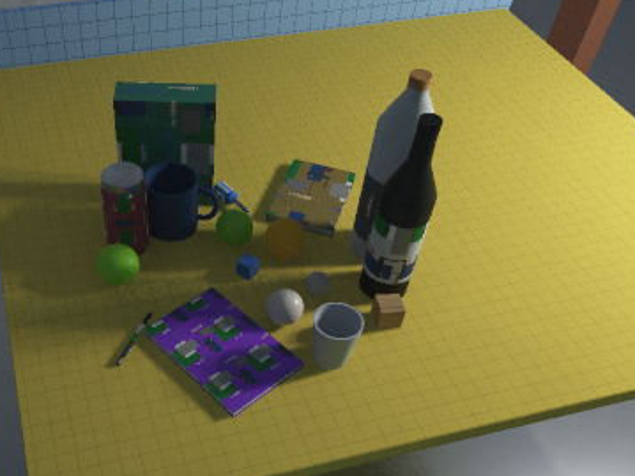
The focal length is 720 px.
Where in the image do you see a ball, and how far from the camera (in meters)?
[283,238], 1.160 meters

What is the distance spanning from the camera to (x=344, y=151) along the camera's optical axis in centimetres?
145.8

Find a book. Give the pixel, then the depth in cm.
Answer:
(312, 197), 131.5 cm

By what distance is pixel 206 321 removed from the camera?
1064mm

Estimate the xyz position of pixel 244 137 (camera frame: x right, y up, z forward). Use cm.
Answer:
(-14.7, 19.7, 145.8)

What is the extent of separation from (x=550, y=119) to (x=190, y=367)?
3.255 feet

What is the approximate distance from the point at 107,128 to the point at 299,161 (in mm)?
393

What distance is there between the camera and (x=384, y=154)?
1.10 m

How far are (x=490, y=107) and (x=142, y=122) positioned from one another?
79.4 centimetres

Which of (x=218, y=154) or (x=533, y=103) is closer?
(x=218, y=154)

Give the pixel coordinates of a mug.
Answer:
(175, 209)

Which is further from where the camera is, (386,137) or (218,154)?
(218,154)

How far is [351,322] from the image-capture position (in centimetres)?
104.0

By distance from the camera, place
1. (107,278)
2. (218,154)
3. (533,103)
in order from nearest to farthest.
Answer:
1. (107,278)
2. (218,154)
3. (533,103)

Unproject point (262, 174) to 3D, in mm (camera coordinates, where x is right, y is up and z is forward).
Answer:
(-106, 117, 1374)

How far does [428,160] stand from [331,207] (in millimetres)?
310

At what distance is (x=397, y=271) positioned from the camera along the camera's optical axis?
111.7 centimetres

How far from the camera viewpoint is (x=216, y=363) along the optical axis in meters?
1.00

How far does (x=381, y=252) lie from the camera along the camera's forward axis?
110.1cm

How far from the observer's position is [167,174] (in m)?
1.22
